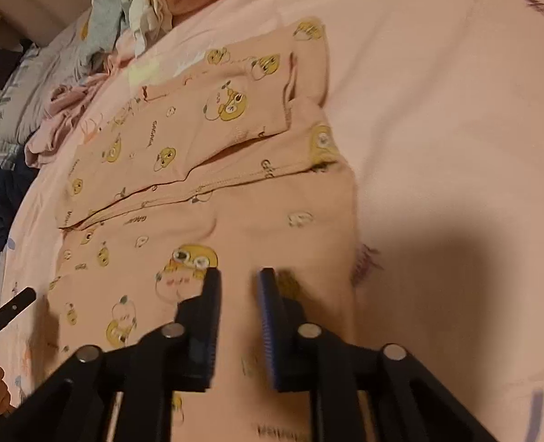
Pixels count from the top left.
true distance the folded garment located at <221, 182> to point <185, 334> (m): 0.129
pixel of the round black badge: can't see any round black badge
